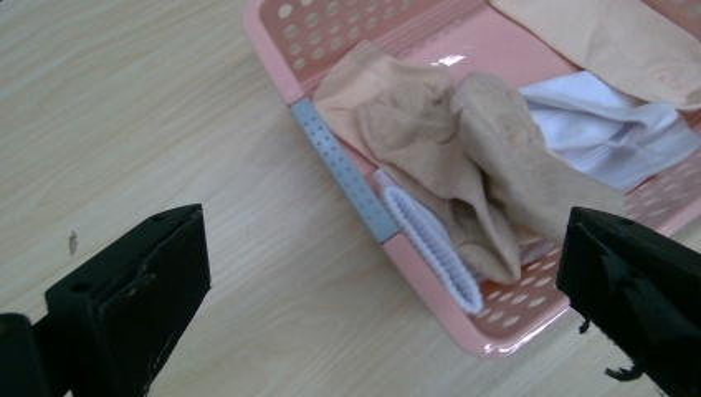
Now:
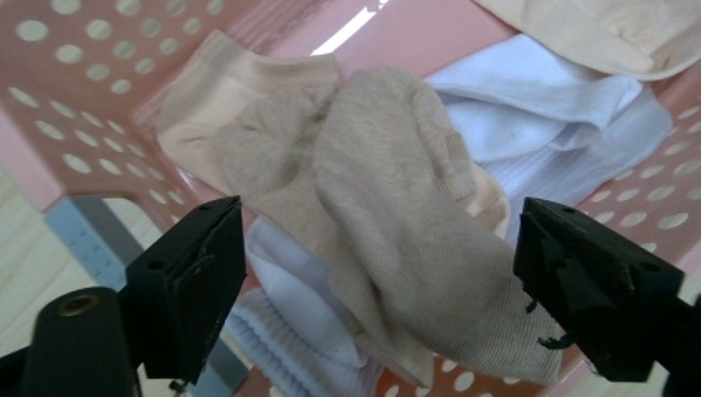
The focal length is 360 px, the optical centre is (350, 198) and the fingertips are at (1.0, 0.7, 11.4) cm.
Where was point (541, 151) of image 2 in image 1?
[600, 146]
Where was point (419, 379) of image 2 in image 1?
[511, 270]
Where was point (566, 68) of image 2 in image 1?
[618, 97]
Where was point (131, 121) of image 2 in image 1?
[301, 88]
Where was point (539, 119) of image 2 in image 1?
[600, 122]
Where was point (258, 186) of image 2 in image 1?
[386, 143]
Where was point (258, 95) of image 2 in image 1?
[389, 85]
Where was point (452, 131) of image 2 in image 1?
[535, 123]
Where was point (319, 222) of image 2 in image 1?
[433, 169]
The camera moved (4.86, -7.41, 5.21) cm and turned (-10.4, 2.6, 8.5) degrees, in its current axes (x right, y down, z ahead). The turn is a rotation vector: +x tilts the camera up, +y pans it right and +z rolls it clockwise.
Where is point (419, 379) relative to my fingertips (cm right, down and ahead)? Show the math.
In image 1: (511, 270)
Lens distortion: small
Without the rotation = (511, 270) rotated by (10.4, -2.6, -8.5) degrees = (494, 181)
Shift in y = 181 - 379 = -198 px
Pixels from centre = 181 - 198 = -17 px
Depth = (focal length * move down - pixels from centre * move ahead) / shift = (360 * (-7.41) - (-17) * 5.21) / (-198) = (-2667.6 - (-88.57)) / (-198) = -2579.03 / (-198) = 13.0 cm
Right of the camera = (x - centre x) * depth / focal length = (419 - 350) * 13.0 / 360 = 2.5 cm
Down from the camera = (y - centre y) * depth / focal length = (379 - 198) * 13.0 / 360 = 6.5 cm
Offset = (right, down, depth) - fingertips = (2.5, 6.5, 13.0) - (1.0, 0.7, 11.4) = (1.5, 5.8, 1.6) cm
If I closed now, would that point be between the fingertips? no
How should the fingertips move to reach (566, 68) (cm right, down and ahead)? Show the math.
In image 1: (618, 97)
Lens distortion: small
Without the rotation = (618, 97) rotated by (10.4, -2.6, -8.5) degrees = (590, -14)
Shift in y = -14 - 68 = -82 px
Pixels from centre = -14 - 198 = -212 px
Depth = (focal length * move down - pixels from centre * move ahead) / shift = (360 * (-7.41) - (-212) * 5.21) / (-82) = (-2667.6 - (-1104.52)) / (-82) = -1563.08 / (-82) = 19.1 cm
Right of the camera ≈ 11.6 cm
Down from the camera ≈ -7.0 cm
Offset = (right, down, depth) - fingertips = (11.6, -7.0, 19.1) - (1.0, 0.7, 11.4) = (10.6, -7.7, 7.7) cm
If I closed now, would that point be between the fingertips? no
